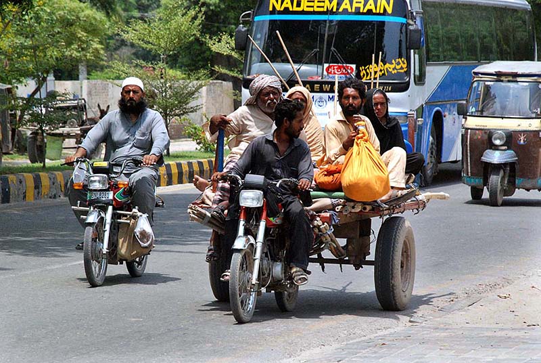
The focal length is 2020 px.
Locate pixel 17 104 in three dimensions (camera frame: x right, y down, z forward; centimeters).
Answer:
(-477, -145, 3816)

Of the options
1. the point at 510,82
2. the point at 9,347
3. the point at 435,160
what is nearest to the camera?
the point at 9,347

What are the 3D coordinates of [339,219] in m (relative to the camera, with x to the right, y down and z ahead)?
(0.48, 0.27, 14.30)

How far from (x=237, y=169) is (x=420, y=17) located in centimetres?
2272

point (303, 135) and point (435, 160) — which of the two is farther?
point (435, 160)

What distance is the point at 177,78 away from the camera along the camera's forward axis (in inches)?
1891

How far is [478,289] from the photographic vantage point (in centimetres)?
1737

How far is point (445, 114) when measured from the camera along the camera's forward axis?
40812 millimetres

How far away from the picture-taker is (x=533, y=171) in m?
31.8

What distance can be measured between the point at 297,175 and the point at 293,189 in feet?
0.98

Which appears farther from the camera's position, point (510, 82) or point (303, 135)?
point (510, 82)

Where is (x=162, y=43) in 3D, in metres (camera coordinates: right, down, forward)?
(-2.75, -3.52, 51.56)

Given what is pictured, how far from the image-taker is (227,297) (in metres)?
15.2

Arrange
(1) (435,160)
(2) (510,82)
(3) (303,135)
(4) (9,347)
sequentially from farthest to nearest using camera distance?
(1) (435,160)
(2) (510,82)
(3) (303,135)
(4) (9,347)

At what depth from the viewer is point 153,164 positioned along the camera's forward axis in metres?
17.3

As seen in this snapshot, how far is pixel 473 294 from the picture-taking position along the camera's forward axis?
1681 centimetres

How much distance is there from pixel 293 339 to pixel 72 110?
128 ft

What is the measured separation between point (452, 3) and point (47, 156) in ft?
31.6

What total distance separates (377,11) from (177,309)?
2022 centimetres

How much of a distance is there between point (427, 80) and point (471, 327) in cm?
2503

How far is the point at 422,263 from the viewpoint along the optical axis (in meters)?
20.3

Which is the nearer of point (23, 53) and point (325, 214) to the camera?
point (325, 214)

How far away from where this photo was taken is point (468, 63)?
4403 centimetres
